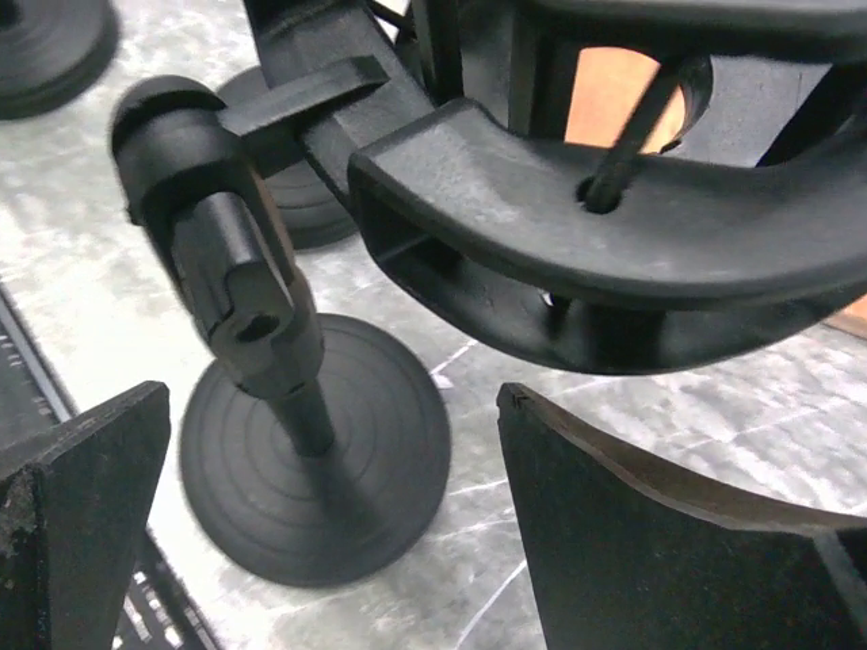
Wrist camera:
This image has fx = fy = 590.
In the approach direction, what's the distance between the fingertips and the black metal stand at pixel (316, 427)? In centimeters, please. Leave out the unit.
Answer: 2.4
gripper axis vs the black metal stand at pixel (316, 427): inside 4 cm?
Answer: no
